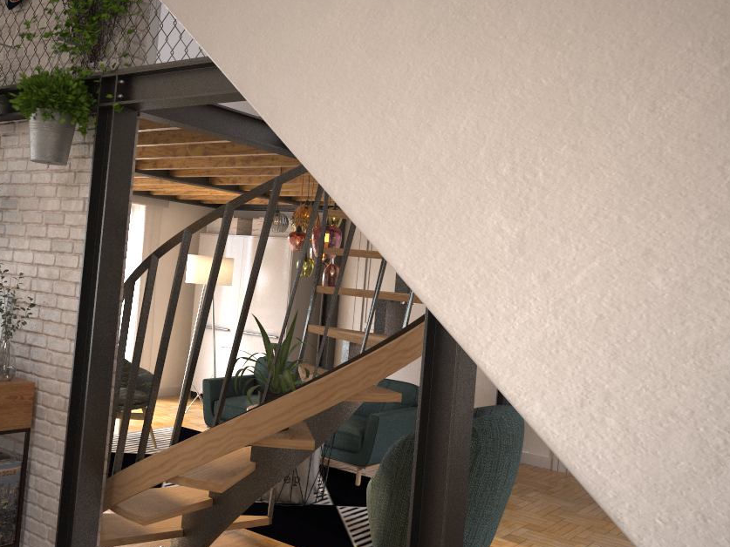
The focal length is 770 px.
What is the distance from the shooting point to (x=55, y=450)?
3.86 metres

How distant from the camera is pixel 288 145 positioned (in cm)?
58

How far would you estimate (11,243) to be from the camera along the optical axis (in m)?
4.20

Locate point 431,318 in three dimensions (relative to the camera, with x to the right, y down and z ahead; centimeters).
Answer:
(22, 15, 257)

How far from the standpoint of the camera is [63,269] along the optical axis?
3.91 metres

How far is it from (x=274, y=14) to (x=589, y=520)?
19.0ft

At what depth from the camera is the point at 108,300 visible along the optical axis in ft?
11.9

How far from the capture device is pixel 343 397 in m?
3.50

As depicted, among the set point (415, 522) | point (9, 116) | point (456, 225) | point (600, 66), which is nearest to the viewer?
point (600, 66)

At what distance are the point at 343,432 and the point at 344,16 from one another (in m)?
5.78

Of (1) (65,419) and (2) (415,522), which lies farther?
(1) (65,419)

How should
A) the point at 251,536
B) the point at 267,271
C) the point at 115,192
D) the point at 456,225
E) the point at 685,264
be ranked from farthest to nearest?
1. the point at 267,271
2. the point at 251,536
3. the point at 115,192
4. the point at 456,225
5. the point at 685,264

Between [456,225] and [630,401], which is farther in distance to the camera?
[456,225]

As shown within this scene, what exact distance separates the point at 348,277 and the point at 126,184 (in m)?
5.19

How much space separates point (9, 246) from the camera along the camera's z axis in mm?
4217

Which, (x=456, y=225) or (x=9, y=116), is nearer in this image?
(x=456, y=225)

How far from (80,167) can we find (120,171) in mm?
366

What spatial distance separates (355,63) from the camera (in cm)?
55

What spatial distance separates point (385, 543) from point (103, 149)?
2637 millimetres

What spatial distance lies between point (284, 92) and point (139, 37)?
3.55m

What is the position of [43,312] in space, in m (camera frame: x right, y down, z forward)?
(-1.67, 0.20, 3.99)

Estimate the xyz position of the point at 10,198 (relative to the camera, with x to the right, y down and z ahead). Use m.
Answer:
(-1.97, -0.42, 4.24)

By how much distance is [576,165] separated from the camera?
449 millimetres
